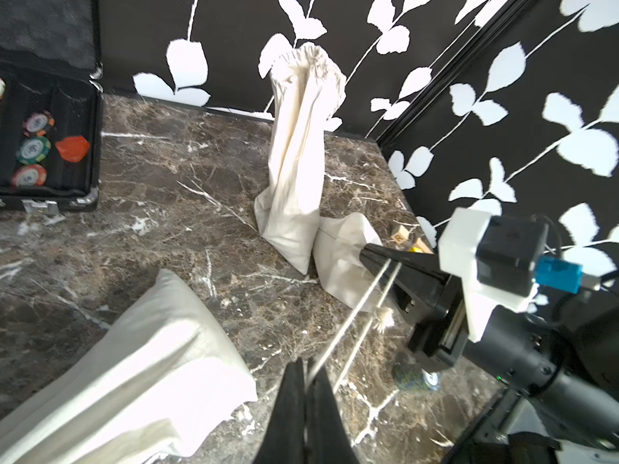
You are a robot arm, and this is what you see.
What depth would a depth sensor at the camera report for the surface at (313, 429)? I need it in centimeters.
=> 6.6 centimeters
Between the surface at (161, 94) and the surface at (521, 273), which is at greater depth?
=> the surface at (161, 94)
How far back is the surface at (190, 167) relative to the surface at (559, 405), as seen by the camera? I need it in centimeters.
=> 27.5 centimeters
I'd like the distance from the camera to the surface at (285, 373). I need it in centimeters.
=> 8.5 centimeters
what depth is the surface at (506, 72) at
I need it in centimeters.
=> 66.0 centimeters
